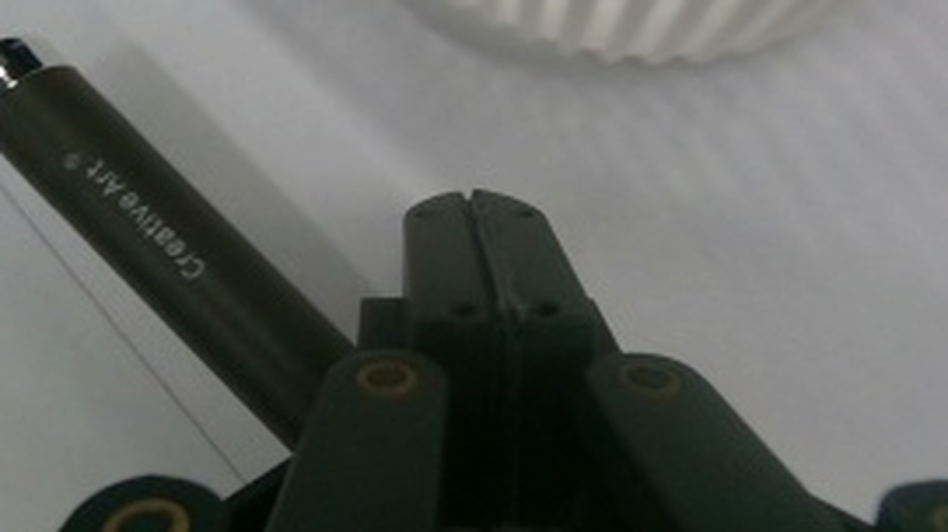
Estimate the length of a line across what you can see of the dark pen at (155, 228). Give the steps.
Real span ≈ 1.7 cm
Edge pixels: (116, 268), (195, 189)
Apparent span = √((195 − 116)² + (268 − 189)²) = 112 px
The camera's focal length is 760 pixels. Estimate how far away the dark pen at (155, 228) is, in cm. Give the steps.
Depth = focal length × real span / apparent span = 760 × 1.7 / 112 = 11.5 cm
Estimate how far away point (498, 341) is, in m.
0.08
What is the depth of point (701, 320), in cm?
12.4
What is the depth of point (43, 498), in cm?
13.4
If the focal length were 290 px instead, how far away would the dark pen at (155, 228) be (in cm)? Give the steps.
Depth = focal length × real span / apparent span = 290 × 1.7 / 112 = 4.4 cm
